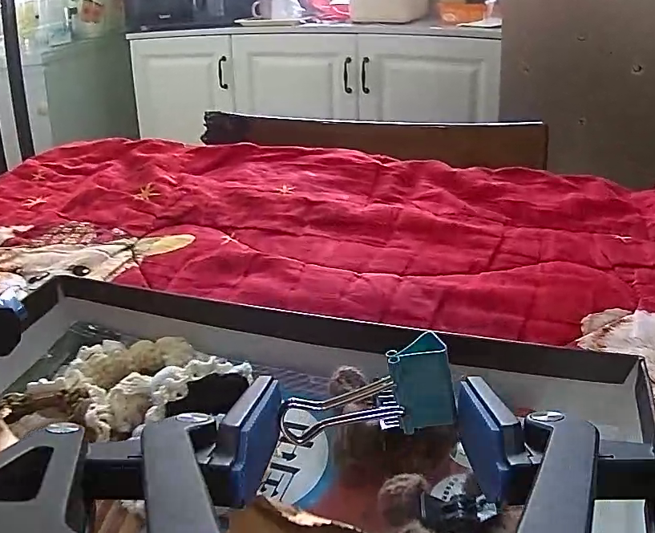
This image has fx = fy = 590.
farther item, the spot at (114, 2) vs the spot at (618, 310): The spot at (114, 2)
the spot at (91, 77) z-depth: 2.07 meters
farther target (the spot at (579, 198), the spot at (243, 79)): The spot at (243, 79)
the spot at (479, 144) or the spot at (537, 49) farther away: The spot at (537, 49)
